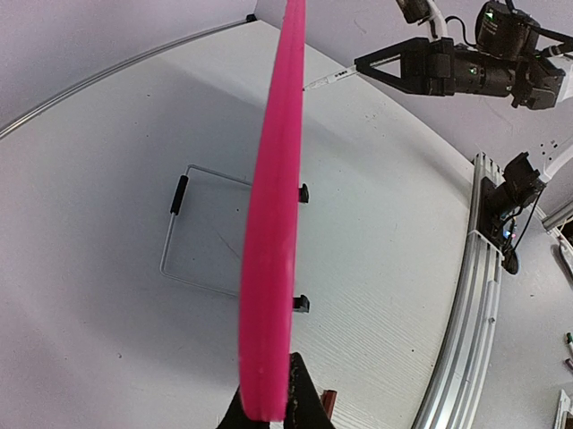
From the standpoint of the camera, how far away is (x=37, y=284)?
0.26 metres

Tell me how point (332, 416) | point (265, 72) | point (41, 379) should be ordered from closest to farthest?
1. point (41, 379)
2. point (332, 416)
3. point (265, 72)

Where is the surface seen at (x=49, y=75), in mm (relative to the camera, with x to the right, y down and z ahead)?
(-387, -226, 380)

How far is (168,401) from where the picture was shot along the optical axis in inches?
9.69

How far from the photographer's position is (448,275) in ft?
1.45

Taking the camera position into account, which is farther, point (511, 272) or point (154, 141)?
point (511, 272)

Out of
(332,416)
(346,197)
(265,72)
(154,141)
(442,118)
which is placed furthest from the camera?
(442,118)

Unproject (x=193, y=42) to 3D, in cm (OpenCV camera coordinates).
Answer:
(-19.0, -37.4, 59.6)

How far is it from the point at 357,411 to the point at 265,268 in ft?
1.09

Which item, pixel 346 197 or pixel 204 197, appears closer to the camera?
pixel 204 197

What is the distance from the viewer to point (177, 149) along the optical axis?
417 millimetres

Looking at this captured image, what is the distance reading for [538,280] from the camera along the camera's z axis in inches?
19.99

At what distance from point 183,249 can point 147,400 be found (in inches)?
6.87

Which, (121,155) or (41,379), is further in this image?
(121,155)

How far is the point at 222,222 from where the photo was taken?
1.232 feet

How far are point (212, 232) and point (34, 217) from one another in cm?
23.4

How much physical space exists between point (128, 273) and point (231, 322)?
0.412ft

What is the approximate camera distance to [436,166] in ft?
1.97

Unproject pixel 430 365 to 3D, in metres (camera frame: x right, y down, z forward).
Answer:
(0.207, 0.215, 0.345)

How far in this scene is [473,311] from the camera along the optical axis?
405 mm

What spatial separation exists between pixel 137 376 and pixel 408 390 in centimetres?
32.1

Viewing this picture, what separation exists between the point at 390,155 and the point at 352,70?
0.28 metres

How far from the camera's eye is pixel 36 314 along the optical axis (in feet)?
0.79
